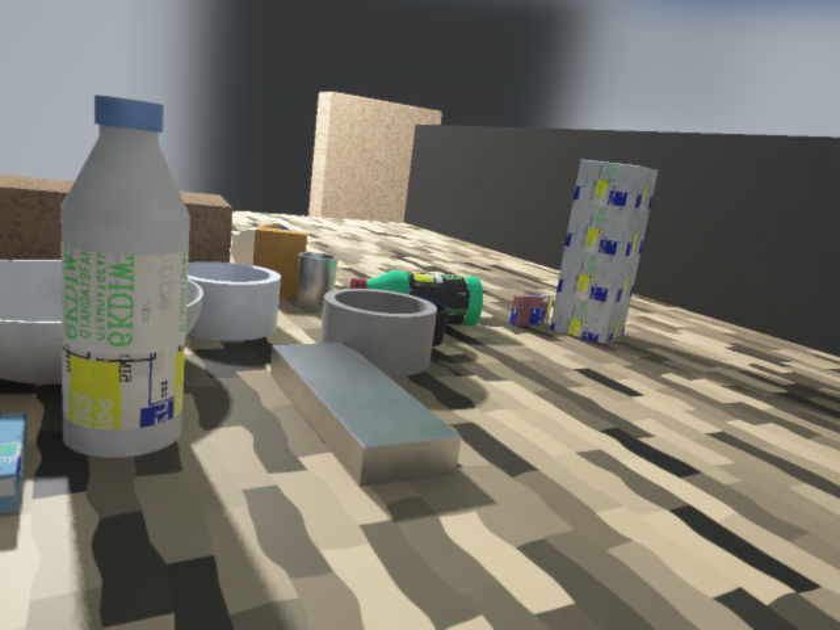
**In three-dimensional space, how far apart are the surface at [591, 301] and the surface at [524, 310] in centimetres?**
7

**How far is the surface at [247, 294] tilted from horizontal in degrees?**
90

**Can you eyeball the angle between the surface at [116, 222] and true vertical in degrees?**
2

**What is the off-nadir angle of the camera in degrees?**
76

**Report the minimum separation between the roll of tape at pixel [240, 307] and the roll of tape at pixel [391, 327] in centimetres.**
5

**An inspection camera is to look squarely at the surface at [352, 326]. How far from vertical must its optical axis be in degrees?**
90

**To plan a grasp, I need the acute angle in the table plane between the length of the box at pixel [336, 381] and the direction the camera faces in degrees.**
30

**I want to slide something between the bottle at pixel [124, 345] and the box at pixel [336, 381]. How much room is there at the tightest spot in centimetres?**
7

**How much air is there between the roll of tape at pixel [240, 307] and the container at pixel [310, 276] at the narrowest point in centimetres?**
6

